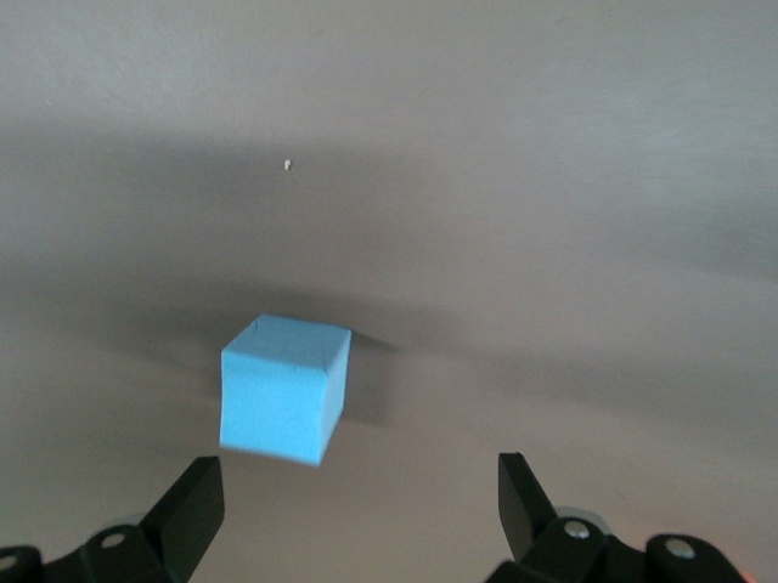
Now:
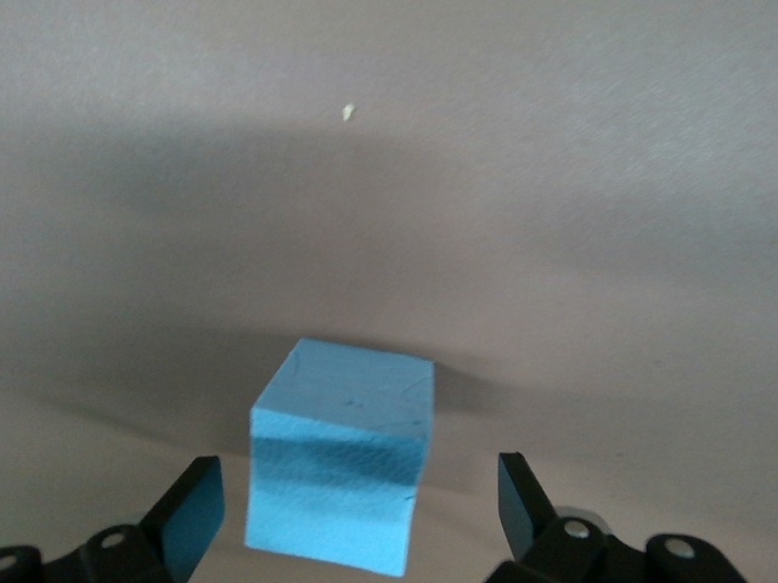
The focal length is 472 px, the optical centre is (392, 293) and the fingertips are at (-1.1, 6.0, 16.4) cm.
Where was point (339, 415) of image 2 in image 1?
[276, 357]
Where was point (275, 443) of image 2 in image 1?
[236, 372]
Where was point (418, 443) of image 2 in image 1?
[323, 373]
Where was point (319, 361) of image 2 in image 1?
[271, 327]
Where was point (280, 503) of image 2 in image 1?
[240, 411]
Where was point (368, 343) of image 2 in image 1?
[309, 316]
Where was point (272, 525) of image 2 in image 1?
[235, 425]
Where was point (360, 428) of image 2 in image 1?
[287, 363]
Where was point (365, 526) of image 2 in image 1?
[291, 427]
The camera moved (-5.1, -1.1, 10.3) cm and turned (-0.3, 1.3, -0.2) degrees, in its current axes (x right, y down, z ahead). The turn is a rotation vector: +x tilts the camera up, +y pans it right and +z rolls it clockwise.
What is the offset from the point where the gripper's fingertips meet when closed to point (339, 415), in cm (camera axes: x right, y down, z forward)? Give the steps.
In image 1: (276, 357)
Lens distortion: small
Without the rotation = (276, 357) rotated by (0.3, -1.3, 0.2) degrees = (264, 354)
Disparity in x = 264 − 339 = -75 px
Pixels from centre = 264 − 392 = -128 px
Depth = (focal length × move right − pixels from centre × move ahead) ÷ disparity = (472 × (-5.1) − (-128) × 10.3) ÷ (-75) = (-2407.2 − (-1318.4)) ÷ (-75) = -1088.8 ÷ (-75) = 14.5 cm
Right of the camera = (x − centre x) × depth ÷ focal length = (339 − 392) × 14.5 ÷ 472 = -1.6 cm
Down from the camera = (y − centre y) × depth ÷ focal length = (415 − 293) × 14.5 ÷ 472 = 3.7 cm
Offset = (right, down, depth) − fingertips = (-1.6, 3.7, 14.5) − (-1.1, 6.0, 16.4) = (-0.5, -2.3, -1.9) cm
If I closed now, would that point be between the fingertips? no
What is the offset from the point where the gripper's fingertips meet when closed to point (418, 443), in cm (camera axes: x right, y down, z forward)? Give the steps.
In image 1: (323, 373)
Lens distortion: small
Without the rotation = (323, 373) rotated by (0.3, -1.3, 0.2) degrees = (312, 370)
Disparity in x = 312 − 418 = -106 px
Pixels from centre = 312 − 392 = -80 px
Depth = (focal length × move right − pixels from centre × move ahead) ÷ disparity = (472 × (-5.1) − (-80) × 10.3) ÷ (-106) = (-2407.2 − (-824)) ÷ (-106) = -1583.2 ÷ (-106) = 14.9 cm
Right of the camera = (x − centre x) × depth ÷ focal length = (418 − 392) × 14.9 ÷ 472 = 0.8 cm
Down from the camera = (y − centre y) × depth ÷ focal length = (443 − 293) × 14.9 ÷ 472 = 4.7 cm
Offset = (right, down, depth) − fingertips = (0.8, 4.7, 14.9) − (-1.1, 6.0, 16.4) = (1.9, -1.3, -1.5) cm
If I closed now, would that point be between the fingertips? maybe
